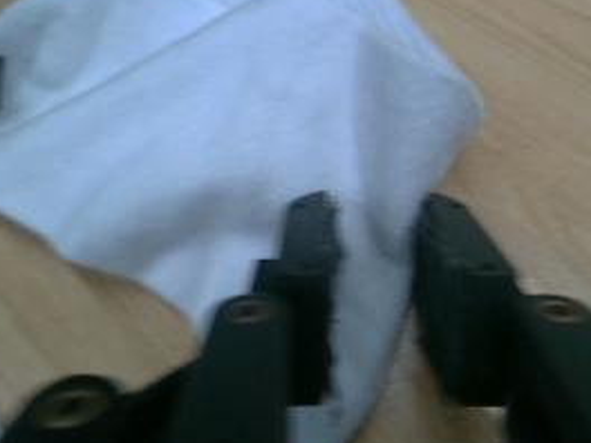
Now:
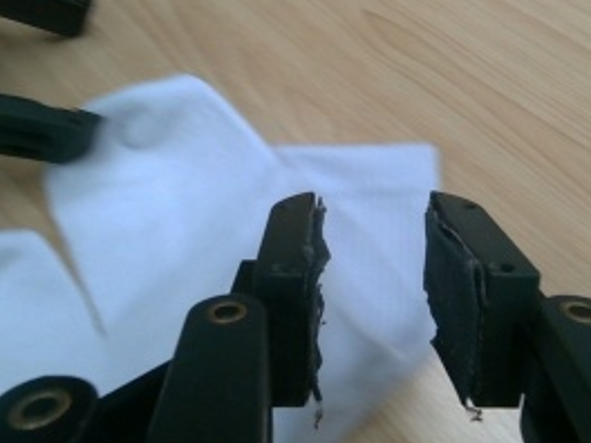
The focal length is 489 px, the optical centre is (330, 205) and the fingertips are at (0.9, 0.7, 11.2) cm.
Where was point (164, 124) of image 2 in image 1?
[87, 30]
